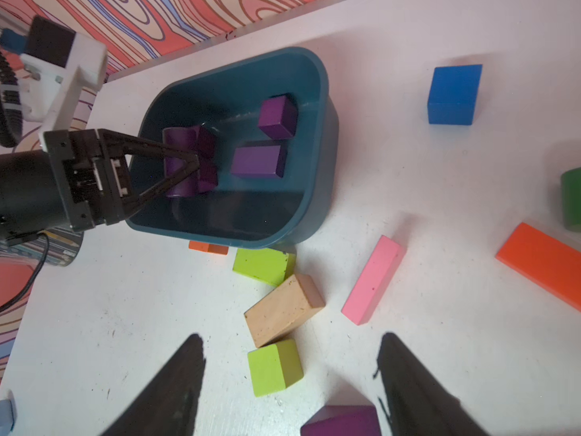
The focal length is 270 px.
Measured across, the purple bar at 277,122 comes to 3.9 centimetres.
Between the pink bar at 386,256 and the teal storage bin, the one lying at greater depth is the teal storage bin.
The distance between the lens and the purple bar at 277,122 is 26.6 centimetres.
